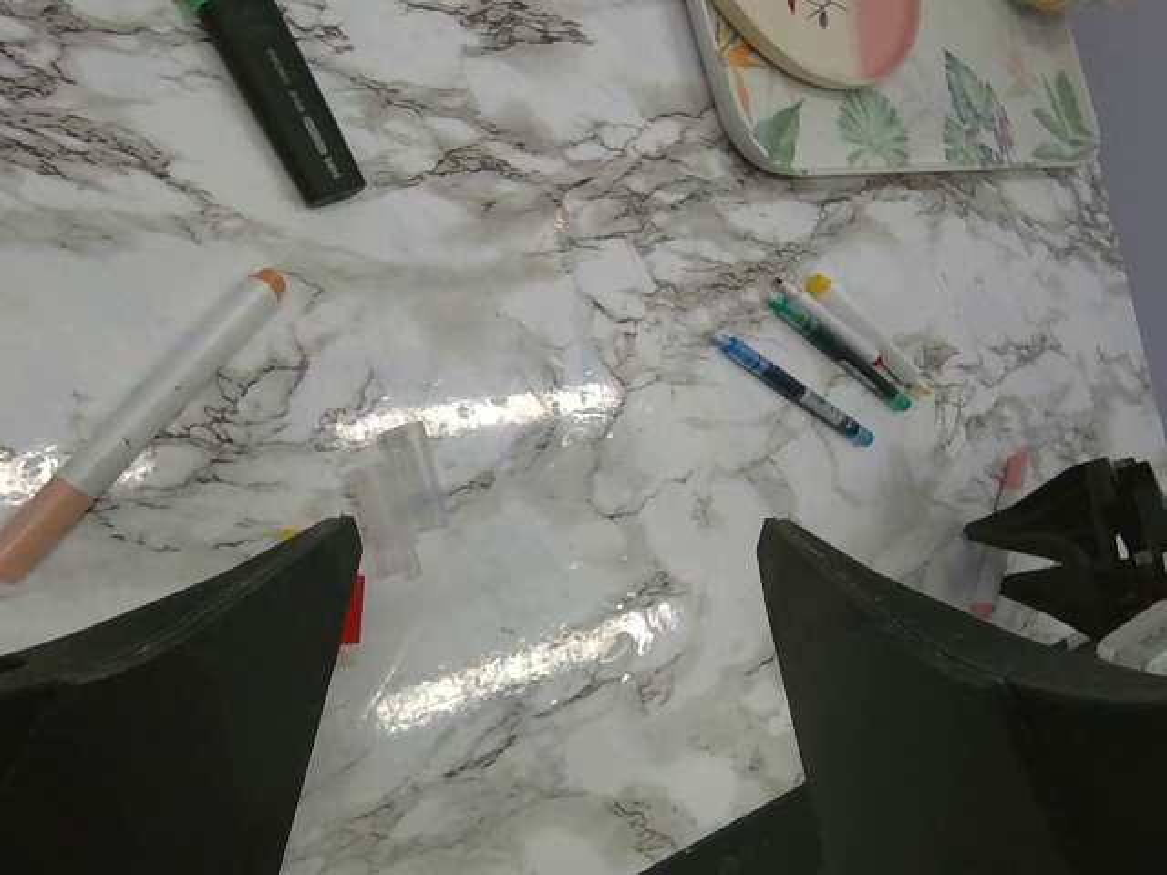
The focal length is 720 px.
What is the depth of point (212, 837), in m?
0.093
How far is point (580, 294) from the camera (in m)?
0.322
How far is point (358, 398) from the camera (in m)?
0.263
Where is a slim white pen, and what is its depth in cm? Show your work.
Location: (30, 536)
Edge pixels: (118, 407), (151, 438)
Apparent size = √((151 − 118)² + (438 − 407)²) = 45 px
Physical size ≈ 1.3 cm
Distance = focal length × physical size ÷ apparent size = 720 × 1.3 ÷ 45 = 20.8 cm
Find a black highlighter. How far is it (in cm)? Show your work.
Location: (258, 46)
Edge pixels: (252, 108), (311, 74)
Apparent size = √((311 − 252)² + (108 − 74)²) = 68 px
Physical size ≈ 2.5 cm
Distance = focal length × physical size ÷ apparent size = 720 × 2.5 ÷ 68 = 26.5 cm
